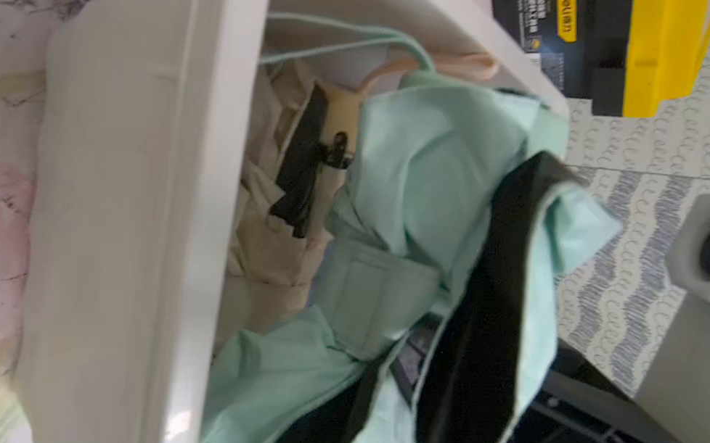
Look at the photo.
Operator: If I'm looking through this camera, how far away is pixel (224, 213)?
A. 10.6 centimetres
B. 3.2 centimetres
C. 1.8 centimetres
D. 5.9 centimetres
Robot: A
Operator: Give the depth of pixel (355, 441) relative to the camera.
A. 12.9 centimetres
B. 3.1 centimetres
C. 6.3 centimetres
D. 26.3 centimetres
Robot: A
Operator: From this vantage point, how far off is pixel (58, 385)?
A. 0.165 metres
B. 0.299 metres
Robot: A
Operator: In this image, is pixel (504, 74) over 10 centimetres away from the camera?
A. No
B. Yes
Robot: B
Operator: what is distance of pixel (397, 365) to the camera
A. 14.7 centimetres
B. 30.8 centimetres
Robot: A
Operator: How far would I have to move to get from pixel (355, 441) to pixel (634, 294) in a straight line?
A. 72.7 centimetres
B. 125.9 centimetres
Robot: A
